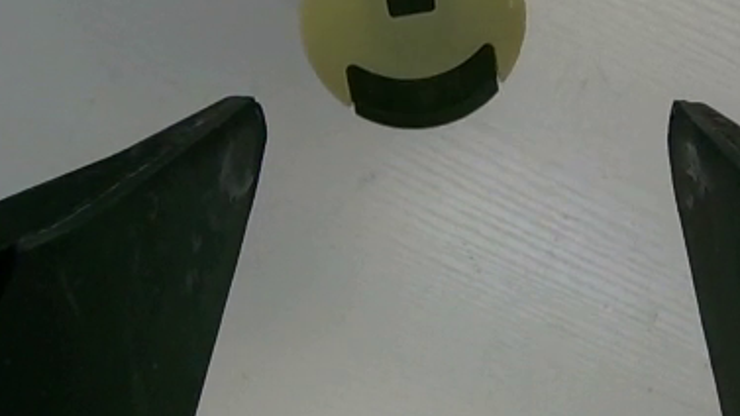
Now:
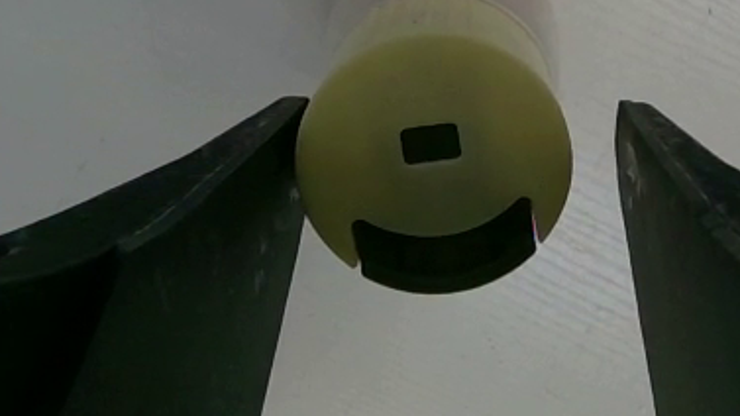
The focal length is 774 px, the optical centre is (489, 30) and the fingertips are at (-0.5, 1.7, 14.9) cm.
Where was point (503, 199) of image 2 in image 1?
[471, 45]
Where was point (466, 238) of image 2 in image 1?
[442, 80]
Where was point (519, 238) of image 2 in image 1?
[486, 81]
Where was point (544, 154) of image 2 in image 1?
[504, 7]
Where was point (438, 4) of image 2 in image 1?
out of view
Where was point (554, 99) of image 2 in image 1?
out of view
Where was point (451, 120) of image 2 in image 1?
out of view
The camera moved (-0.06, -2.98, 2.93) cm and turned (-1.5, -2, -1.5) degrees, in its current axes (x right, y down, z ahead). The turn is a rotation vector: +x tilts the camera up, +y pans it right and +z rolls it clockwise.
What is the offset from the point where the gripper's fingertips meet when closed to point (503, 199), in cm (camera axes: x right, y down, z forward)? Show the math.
Match in image 1: (471, 45)
Lens distortion: small
Corrected for the turn = (471, 45) rotated by (1.5, 2, 1.5) degrees = (498, 25)
Shift in y = 25 − 199 = -174 px
Pixels from centre = 25 − 30 = -5 px
Depth = (focal length × move down − pixels from centre × move ahead) / shift = (774 × (-2.98) − (-5) × 2.93) / (-174) = (-2306.52 − (-14.65)) / (-174) = -2291.87 / (-174) = 13.2 cm
Right of the camera = (x − centre x) × depth / focal length = (503 − 489) × 13.2 / 774 = 0.2 cm
Down from the camera = (y − centre y) × depth / focal length = (199 − 30) × 13.2 / 774 = 2.9 cm
From the fingertips = (right, down, depth) − fingertips = (0.2, 2.9, 13.2) − (-0.5, 1.7, 14.9) = (0.7, 1.2, -1.7) cm
Between the fingers? yes
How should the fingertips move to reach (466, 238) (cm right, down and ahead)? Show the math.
Match in image 1: (442, 80)
Lens distortion: small
Corrected for the turn = (442, 80) rotated by (1.5, 2, 1.5) degrees = (468, 59)
Shift in y = 59 − 238 = -179 px
Pixels from centre = 59 − 30 = 29 px
Depth = (focal length × move down − pixels from centre × move ahead) / shift = (774 × (-2.98) − 29 × 2.93) / (-179) = (-2306.52 − 84.97) / (-179) = -2391.49 / (-179) = 13.4 cm
Right of the camera = (x − centre x) × depth / focal length = (466 − 489) × 13.4 / 774 = -0.4 cm
Down from the camera = (y − centre y) × depth / focal length = (238 − 30) × 13.4 / 774 = 3.6 cm
From the fingertips = (right, down, depth) − fingertips = (-0.4, 3.6, 13.4) − (-0.5, 1.7, 14.9) = (0.1, 1.9, -1.5) cm
Between the fingers? yes
